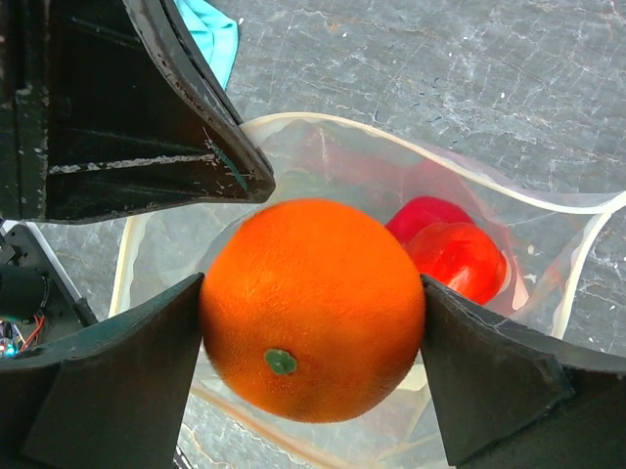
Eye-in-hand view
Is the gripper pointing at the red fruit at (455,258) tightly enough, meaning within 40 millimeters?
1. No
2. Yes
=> 1.
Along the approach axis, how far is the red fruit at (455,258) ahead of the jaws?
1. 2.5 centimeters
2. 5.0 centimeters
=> 2.
